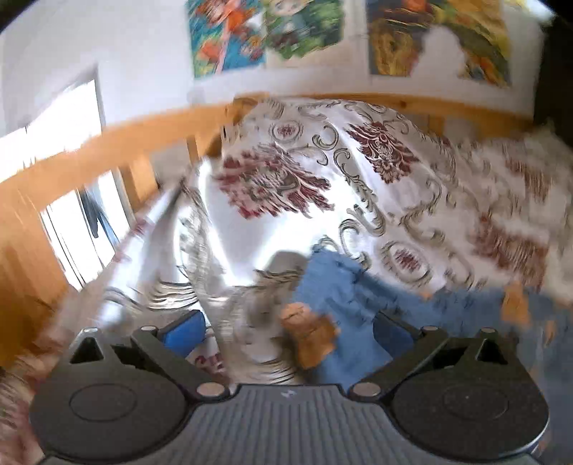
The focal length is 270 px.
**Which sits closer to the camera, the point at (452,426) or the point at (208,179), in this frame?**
the point at (452,426)

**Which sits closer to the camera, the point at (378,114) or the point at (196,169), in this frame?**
the point at (196,169)

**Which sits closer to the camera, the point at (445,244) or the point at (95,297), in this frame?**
the point at (95,297)

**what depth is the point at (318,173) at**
~0.368 m

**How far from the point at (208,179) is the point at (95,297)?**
~0.212 m

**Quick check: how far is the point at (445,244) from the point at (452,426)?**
~0.349 m

